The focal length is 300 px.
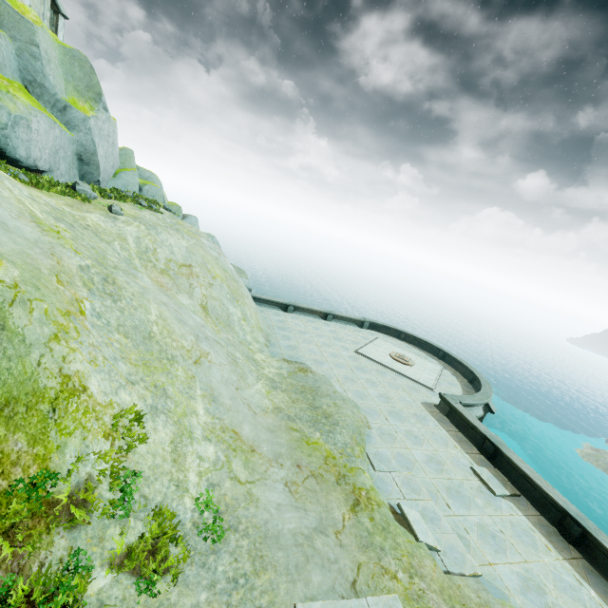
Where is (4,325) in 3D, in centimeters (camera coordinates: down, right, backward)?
(39, -546, -554)

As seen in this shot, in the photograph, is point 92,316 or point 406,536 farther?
point 406,536

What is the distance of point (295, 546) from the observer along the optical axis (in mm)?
7117

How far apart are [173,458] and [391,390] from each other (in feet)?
43.6

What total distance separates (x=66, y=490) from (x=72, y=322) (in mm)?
3376

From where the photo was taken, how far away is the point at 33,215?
8.28 m

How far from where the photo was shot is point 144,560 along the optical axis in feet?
18.6

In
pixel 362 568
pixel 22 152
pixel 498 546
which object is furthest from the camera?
pixel 22 152

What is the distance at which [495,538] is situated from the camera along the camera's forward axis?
985cm

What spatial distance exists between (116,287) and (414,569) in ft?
36.1

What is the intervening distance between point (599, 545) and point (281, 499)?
1064 centimetres

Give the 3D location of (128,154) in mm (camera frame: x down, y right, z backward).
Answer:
(-10597, -12414, -21531)

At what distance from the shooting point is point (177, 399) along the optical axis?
877 centimetres

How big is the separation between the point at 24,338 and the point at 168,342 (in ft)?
14.0

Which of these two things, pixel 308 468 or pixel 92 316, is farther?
pixel 308 468

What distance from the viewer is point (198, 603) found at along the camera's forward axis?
556 centimetres

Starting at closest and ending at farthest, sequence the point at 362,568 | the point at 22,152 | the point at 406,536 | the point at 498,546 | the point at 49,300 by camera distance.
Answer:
the point at 49,300, the point at 362,568, the point at 406,536, the point at 498,546, the point at 22,152

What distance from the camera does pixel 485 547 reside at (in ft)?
30.8

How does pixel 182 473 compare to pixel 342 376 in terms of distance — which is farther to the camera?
pixel 342 376

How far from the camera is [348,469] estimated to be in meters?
10.0

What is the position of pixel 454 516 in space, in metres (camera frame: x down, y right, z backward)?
(7.13, 5.06, -10.21)

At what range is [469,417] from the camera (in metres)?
15.5

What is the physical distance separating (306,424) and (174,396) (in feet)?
16.9
